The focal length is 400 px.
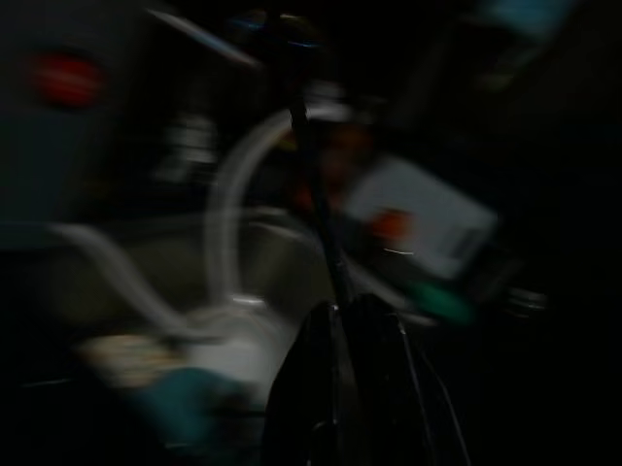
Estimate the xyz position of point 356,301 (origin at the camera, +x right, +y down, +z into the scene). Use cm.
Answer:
(1.1, 1.7, 9.8)

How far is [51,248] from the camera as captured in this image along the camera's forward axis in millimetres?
393

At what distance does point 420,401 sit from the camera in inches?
2.84

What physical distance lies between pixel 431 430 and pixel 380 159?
870 millimetres

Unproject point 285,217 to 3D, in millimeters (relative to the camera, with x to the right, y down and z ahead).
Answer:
(-55, -28, 743)

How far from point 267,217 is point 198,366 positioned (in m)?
0.282

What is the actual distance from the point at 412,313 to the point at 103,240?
48.4 centimetres

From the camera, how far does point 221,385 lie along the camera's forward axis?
1.811 ft

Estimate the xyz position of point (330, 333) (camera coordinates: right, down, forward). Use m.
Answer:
(0.004, 0.023, 0.089)

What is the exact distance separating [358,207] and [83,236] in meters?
0.599

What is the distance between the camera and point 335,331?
0.091 m

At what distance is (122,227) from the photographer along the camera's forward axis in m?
0.465

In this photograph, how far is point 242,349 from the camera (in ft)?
2.012

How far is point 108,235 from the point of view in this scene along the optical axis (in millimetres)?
448

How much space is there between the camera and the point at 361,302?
0.096 m

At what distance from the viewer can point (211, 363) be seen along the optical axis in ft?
1.898

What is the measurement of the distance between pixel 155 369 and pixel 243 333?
14.5 centimetres
